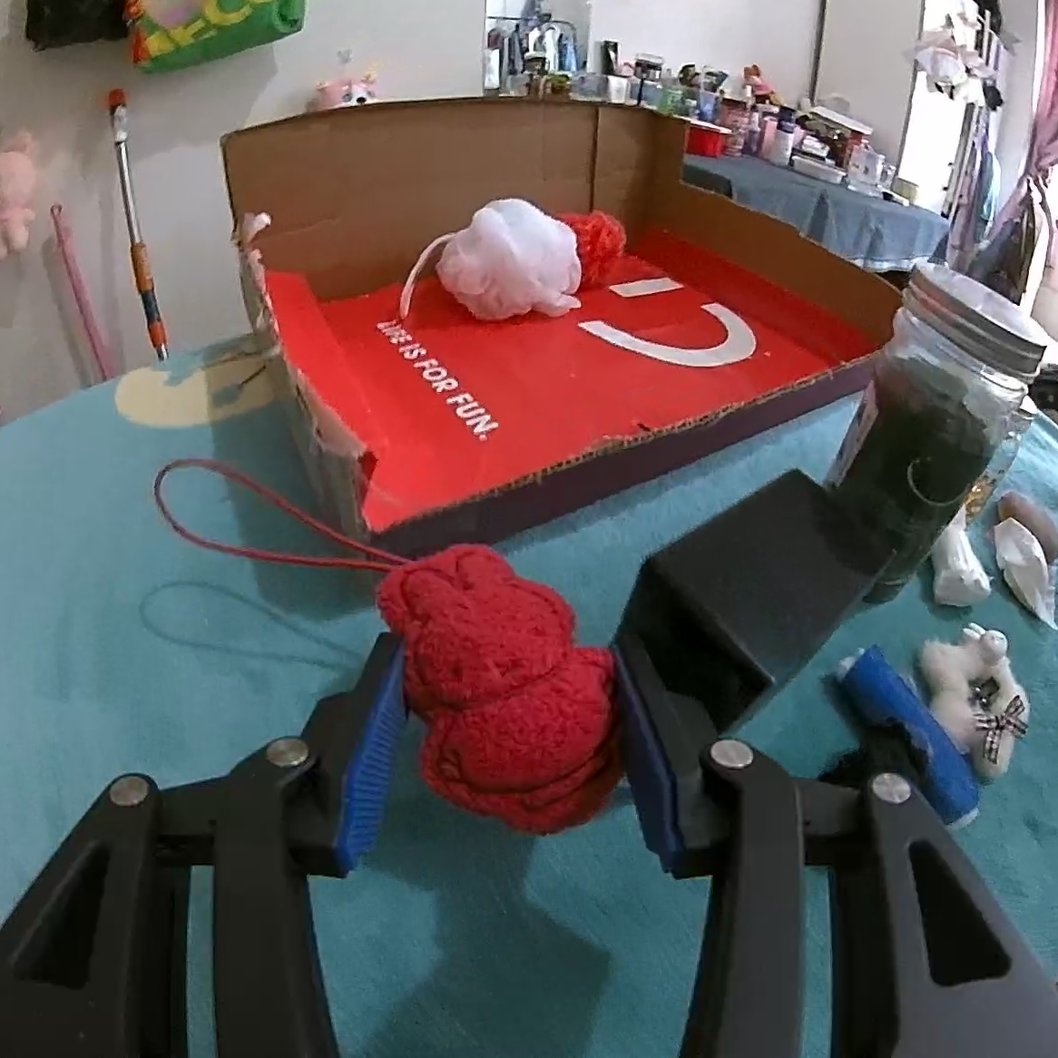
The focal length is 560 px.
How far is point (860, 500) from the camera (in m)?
0.18
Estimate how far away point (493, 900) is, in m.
0.12
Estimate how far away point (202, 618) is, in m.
0.18
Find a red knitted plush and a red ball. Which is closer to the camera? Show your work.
Red knitted plush: pixel (501, 690), depth ≈ 10.0 cm
Red ball: pixel (602, 240), depth ≈ 36.0 cm
Compare the depths: 10.0 < 36.0
Closer to the camera: red knitted plush
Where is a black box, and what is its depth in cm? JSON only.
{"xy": [761, 594], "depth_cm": 11.5}
